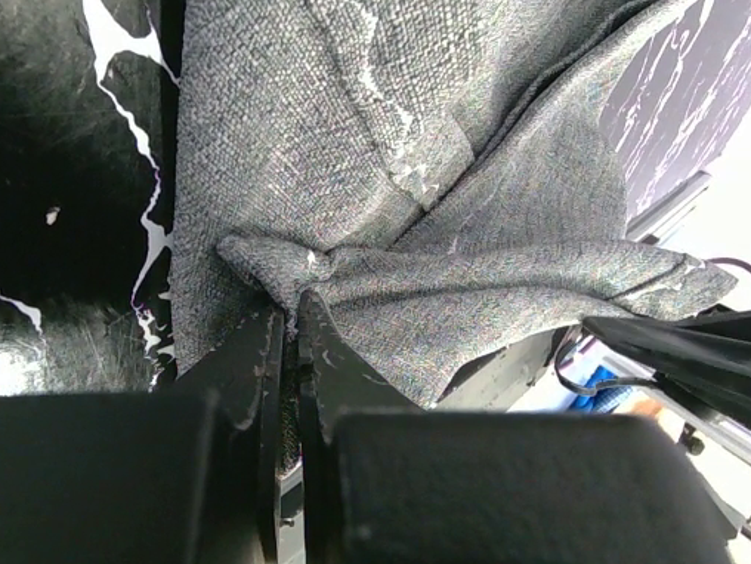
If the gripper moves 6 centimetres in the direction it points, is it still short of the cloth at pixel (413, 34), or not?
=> no
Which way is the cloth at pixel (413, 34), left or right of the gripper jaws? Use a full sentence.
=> Horizontally, the cloth at pixel (413, 34) is offset from the gripper to the right.
